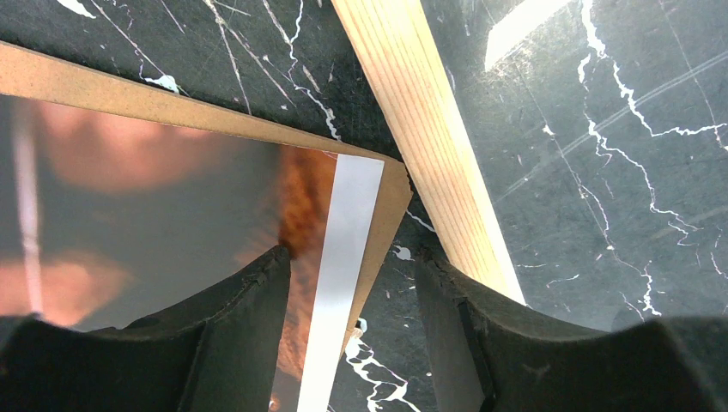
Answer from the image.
1. What depth would a depth sensor at the camera report for point (400, 249), in cm? Tell me briefly.
15.0 centimetres, roughly.
2. Find the distance between point (521, 329) and the camera. I need it in cm. Tell me briefly.
I'd say 6.8 centimetres.
3. Give me the range from the camera to point (421, 46). I need it in cm. Tell me briefly.
10.5 centimetres from the camera.
4. Compute the depth of point (530, 316) in camera coordinates. I need it in cm. Tell me briefly.
Around 7.8 centimetres.
5. From where this photo was taken, how far away is point (612, 113), in cm? Tell me briefly.
It's roughly 11.6 centimetres from the lens.
6. Can you tell how far point (146, 342) is from the camera, in cm? Tell me briefly.
It's roughly 4.9 centimetres from the lens.
